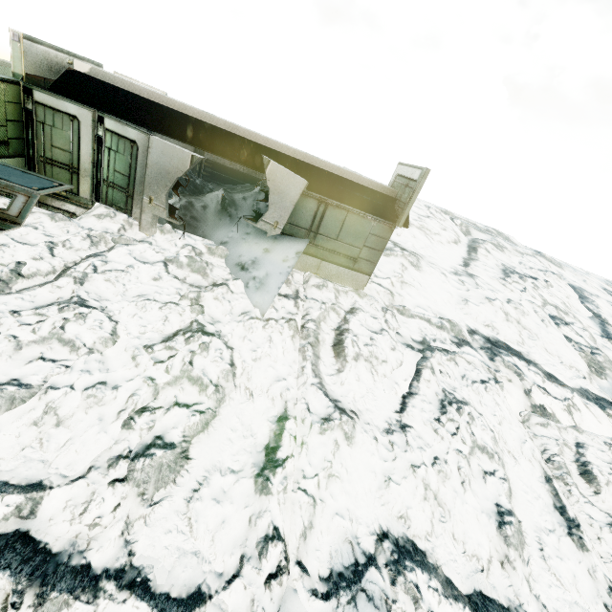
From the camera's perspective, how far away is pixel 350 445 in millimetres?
5934

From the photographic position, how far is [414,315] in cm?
1071

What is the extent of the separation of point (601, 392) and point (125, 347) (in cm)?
1568

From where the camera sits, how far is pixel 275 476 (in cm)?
495

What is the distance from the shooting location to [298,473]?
526 centimetres

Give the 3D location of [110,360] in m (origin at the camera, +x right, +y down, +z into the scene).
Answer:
(-3.52, 0.99, 5.52)

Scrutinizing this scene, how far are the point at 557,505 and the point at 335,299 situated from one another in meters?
7.10

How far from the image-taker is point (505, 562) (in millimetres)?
5332

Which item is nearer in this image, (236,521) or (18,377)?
(236,521)

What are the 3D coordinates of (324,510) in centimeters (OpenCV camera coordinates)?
(30, 329, 494)

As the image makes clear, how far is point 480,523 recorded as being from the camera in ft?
18.6

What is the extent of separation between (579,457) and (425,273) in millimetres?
8123

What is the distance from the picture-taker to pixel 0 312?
5.40 metres

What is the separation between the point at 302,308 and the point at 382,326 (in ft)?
8.47

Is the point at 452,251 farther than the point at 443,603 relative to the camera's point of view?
Yes

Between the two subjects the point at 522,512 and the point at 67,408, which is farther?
the point at 522,512

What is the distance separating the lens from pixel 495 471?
669 cm

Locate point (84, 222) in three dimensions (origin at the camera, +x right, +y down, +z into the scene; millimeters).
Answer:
(-5934, -2243, 8203)

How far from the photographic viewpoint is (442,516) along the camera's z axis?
559 centimetres

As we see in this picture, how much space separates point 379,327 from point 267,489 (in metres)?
5.77

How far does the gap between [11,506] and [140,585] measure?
183 cm

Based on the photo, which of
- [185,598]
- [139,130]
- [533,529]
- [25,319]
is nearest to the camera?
[185,598]

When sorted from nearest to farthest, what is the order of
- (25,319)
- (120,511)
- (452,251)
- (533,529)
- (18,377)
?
(120,511), (18,377), (25,319), (533,529), (452,251)
